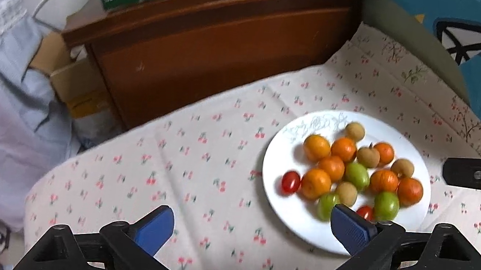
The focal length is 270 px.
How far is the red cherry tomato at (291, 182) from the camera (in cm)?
29.5
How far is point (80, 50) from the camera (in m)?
0.558
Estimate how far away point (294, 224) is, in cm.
26.1
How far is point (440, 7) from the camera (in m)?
0.268
